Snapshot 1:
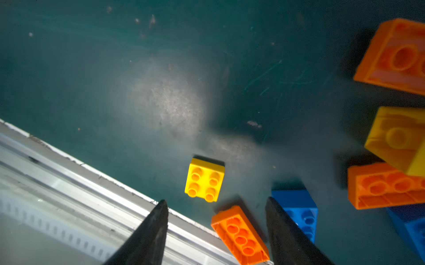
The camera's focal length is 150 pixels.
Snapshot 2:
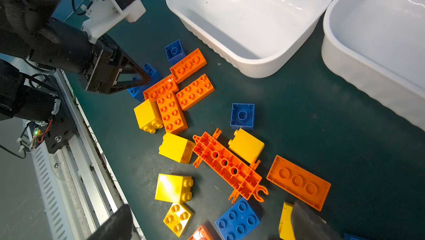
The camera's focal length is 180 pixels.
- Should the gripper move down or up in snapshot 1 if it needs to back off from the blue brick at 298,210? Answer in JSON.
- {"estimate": "up"}
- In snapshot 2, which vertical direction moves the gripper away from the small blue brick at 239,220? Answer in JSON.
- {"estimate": "up"}
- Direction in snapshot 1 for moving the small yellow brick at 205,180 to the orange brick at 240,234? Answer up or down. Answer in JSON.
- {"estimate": "down"}
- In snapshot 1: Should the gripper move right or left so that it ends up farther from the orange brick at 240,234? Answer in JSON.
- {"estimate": "left"}
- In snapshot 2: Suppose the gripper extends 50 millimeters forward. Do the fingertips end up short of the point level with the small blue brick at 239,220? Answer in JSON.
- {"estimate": true}
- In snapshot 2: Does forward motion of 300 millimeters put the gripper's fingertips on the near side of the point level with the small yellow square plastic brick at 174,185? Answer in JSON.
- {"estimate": false}
